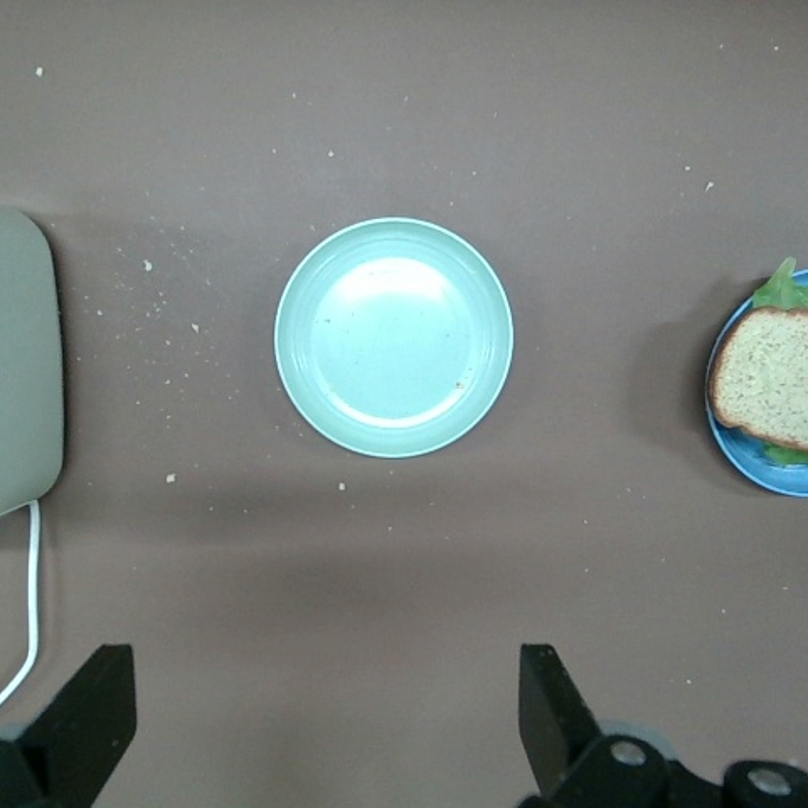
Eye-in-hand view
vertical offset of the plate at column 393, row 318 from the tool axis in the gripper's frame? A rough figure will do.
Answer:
up 0.11 metres
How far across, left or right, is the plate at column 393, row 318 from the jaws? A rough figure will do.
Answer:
right 0.03 metres
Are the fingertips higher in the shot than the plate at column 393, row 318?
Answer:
no
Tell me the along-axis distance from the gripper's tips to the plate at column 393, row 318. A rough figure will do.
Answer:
0.40 metres
